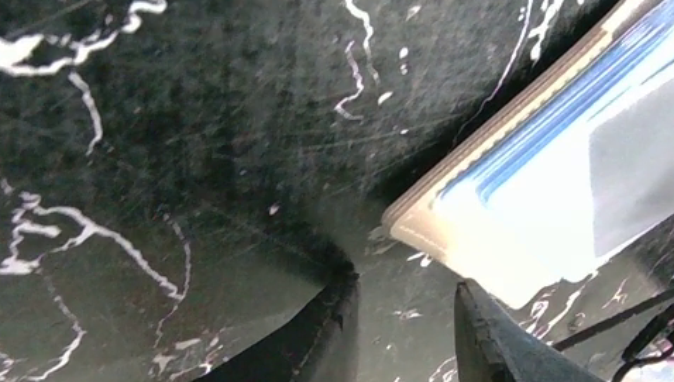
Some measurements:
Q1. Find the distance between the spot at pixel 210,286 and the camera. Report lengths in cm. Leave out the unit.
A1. 12.5

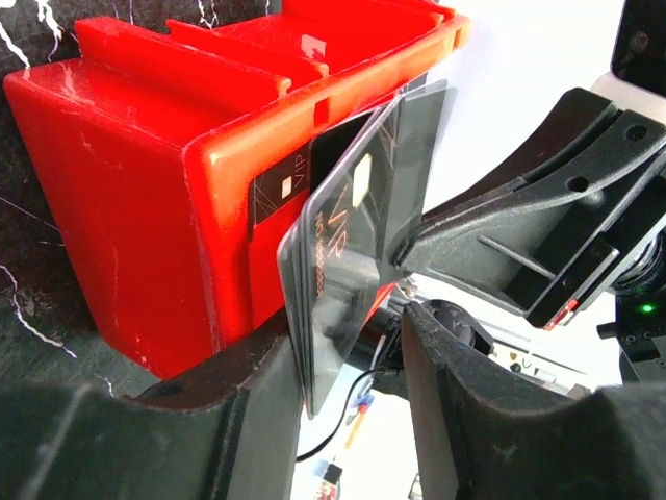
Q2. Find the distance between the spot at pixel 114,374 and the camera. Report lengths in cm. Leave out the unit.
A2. 19.2

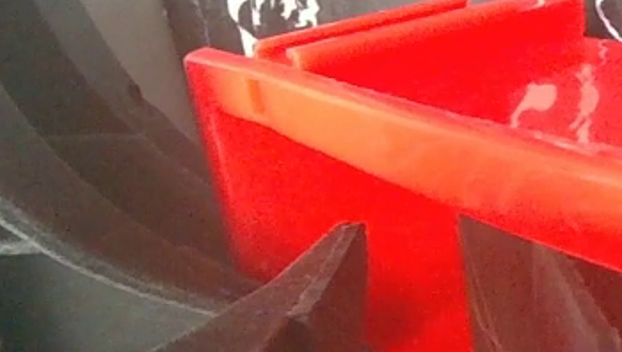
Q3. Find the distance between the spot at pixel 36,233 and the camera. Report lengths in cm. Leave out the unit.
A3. 13.1

